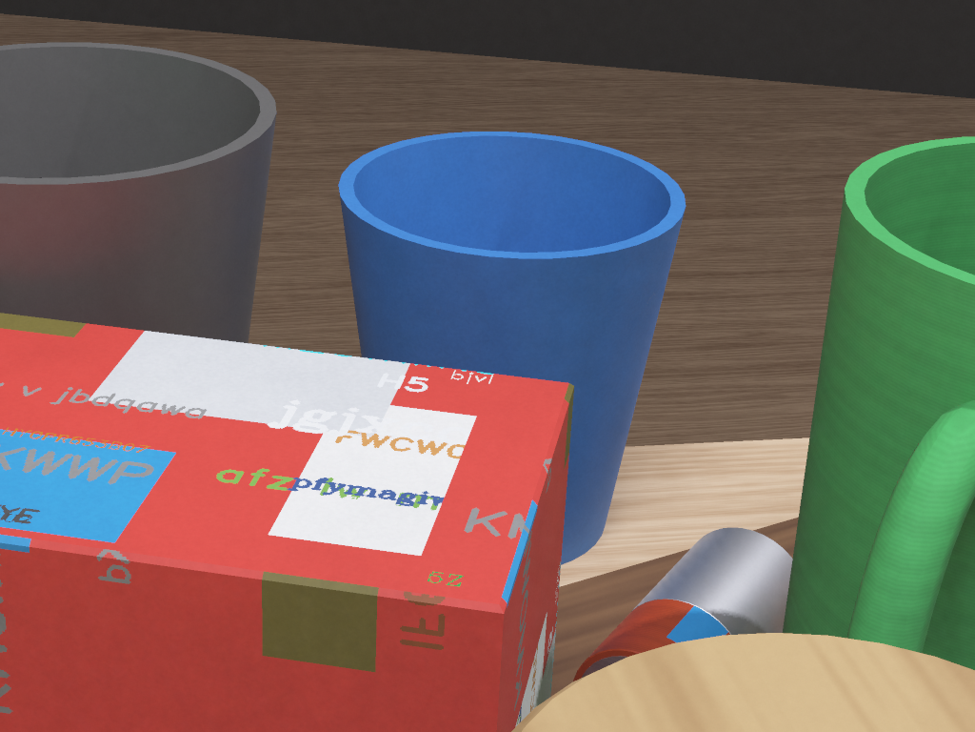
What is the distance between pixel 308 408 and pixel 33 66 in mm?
128

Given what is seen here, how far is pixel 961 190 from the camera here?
318 mm

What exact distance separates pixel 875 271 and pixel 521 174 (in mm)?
153

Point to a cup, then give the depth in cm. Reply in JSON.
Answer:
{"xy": [513, 294], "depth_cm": 35.9}

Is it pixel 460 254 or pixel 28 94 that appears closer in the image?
pixel 460 254

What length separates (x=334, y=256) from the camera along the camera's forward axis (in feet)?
8.123

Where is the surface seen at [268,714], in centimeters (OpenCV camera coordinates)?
(-3.0, 4.7, 25.8)

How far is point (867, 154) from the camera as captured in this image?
292.8cm

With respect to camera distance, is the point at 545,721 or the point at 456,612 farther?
the point at 456,612

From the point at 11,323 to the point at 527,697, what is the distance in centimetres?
10.5

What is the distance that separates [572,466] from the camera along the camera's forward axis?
38.8 centimetres

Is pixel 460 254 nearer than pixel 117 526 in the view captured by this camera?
No

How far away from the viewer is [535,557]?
27.6cm

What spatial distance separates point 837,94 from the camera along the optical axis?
3.188 m

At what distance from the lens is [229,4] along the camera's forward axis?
3312 millimetres

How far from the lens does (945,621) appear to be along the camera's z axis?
28.3cm

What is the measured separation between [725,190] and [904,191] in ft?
8.127

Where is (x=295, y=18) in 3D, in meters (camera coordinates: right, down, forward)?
(-0.334, -0.605, 3.307)
